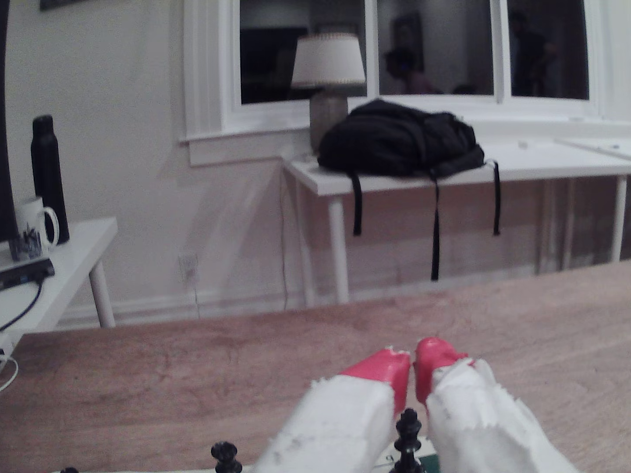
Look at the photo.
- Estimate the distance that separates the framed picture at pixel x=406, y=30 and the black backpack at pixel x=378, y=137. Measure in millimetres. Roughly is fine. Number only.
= 778
